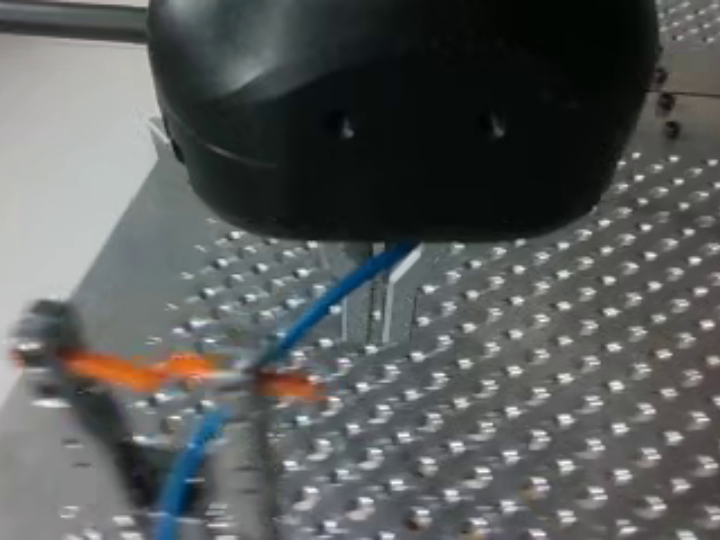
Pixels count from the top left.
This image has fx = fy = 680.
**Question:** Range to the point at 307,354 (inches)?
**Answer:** About 11.1 inches from the camera.

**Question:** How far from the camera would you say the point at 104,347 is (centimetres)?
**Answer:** I'd estimate 29.0 centimetres.

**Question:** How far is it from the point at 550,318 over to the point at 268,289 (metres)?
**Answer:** Somewhere around 0.126 metres.

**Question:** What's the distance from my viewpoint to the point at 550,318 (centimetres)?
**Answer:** Roughly 30.2 centimetres.

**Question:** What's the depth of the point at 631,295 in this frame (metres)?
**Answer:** 0.313 metres.

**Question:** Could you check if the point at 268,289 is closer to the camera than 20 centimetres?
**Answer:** no

